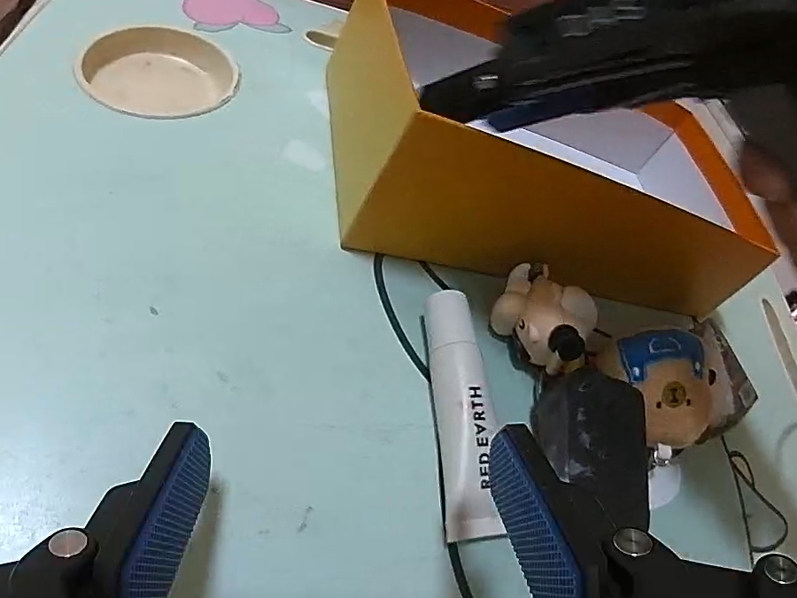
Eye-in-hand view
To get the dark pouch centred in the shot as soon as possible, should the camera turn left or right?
Right
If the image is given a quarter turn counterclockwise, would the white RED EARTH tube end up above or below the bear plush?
Below
